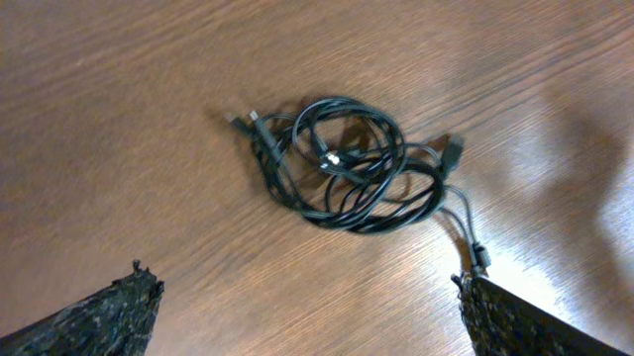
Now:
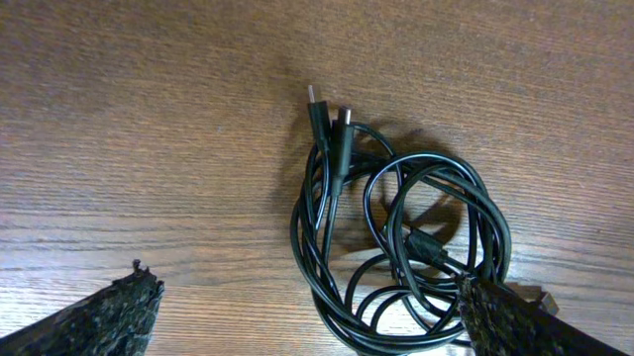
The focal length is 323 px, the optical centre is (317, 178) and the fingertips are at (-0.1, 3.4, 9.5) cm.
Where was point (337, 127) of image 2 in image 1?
[253, 126]
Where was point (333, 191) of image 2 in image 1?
[277, 160]
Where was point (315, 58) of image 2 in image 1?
[222, 101]
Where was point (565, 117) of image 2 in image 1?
[378, 35]
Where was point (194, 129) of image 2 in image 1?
[186, 179]
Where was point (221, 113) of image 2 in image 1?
[194, 161]
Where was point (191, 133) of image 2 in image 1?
[186, 183]
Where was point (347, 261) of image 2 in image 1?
[319, 194]
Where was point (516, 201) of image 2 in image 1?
[391, 96]
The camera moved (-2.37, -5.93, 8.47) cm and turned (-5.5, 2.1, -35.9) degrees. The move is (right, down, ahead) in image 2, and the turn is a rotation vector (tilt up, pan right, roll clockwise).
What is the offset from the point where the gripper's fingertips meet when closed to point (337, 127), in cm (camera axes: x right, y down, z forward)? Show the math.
In image 1: (253, 126)
Lens distortion: small
Without the rotation = (253, 126) rotated by (5.5, -2.1, 35.9) degrees = (293, 63)
Disparity in y = 63 - 127 = -64 px
Pixels from centre = 63 - 178 = -115 px
Depth = (focal length * move down - pixels from centre * move ahead) / disparity = (323 * (-5.93) - (-115) * 8.47) / (-64) = (-1915.39 - (-974.05)) / (-64) = -941.34 / (-64) = 14.7 cm
Right of the camera = (x - centre x) * depth / focal length = (337 - 317) * 14.7 / 323 = 0.9 cm
Down from the camera = (y - centre y) * depth / focal length = (127 - 178) * 14.7 / 323 = -2.3 cm
Offset = (right, down, depth) - fingertips = (0.9, -2.3, 14.7) - (-0.1, 3.4, 9.5) = (1.0, -5.7, 5.2) cm
If I closed now, would that point be between the fingertips? no
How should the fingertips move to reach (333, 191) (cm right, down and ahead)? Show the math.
In image 1: (277, 160)
Lens distortion: small
Without the rotation = (277, 160) rotated by (5.5, -2.1, 35.9) degrees = (293, 106)
Disparity in y = 106 - 191 = -85 px
Pixels from centre = 106 - 178 = -72 px
Depth = (focal length * move down - pixels from centre * move ahead) / disparity = (323 * (-5.93) - (-72) * 8.47) / (-85) = (-1915.39 - (-609.84)) / (-85) = -1305.55 / (-85) = 15.4 cm
Right of the camera = (x - centre x) * depth / focal length = (333 - 317) * 15.4 / 323 = 0.8 cm
Down from the camera = (y - centre y) * depth / focal length = (191 - 178) * 15.4 / 323 = 0.6 cm
Offset = (right, down, depth) - fingertips = (0.8, 0.6, 15.4) - (-0.1, 3.4, 9.5) = (0.9, -2.8, 5.9) cm
If I closed now, would that point be between the fingertips? no
